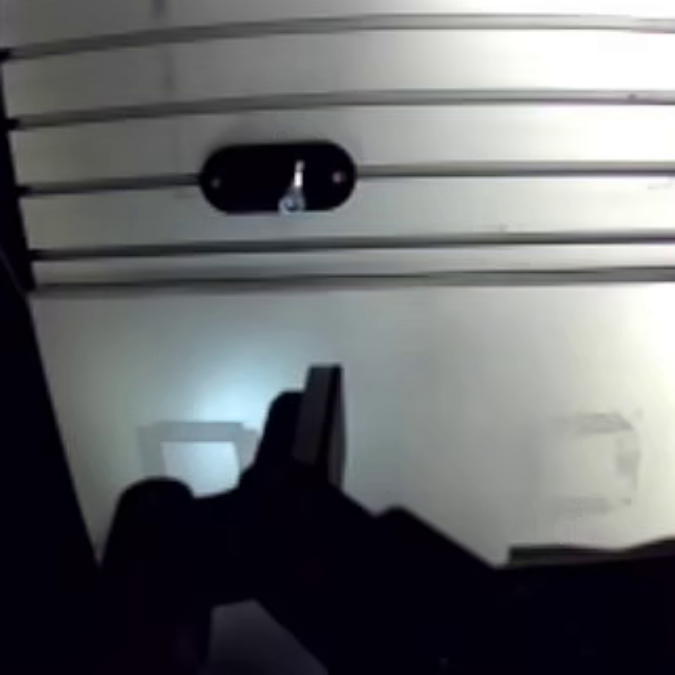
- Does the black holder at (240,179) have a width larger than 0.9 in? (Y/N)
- Y.
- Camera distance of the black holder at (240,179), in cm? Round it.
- About 52 cm.
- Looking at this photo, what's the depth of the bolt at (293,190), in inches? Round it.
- The depth is 20 in.
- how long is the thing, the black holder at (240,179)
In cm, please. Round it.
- 11 cm, roughly.
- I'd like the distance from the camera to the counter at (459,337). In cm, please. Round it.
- It's about 57 cm away.
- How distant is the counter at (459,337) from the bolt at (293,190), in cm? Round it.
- 16 cm
